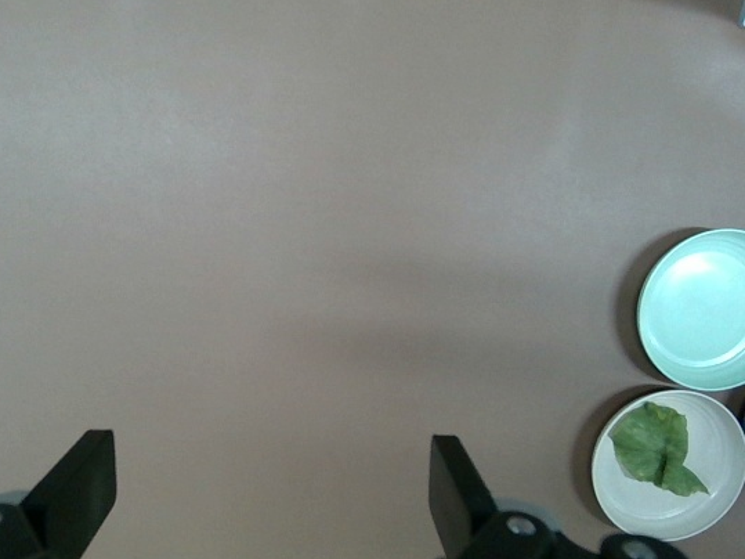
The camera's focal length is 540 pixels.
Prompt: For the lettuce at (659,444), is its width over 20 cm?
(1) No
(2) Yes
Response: (1)

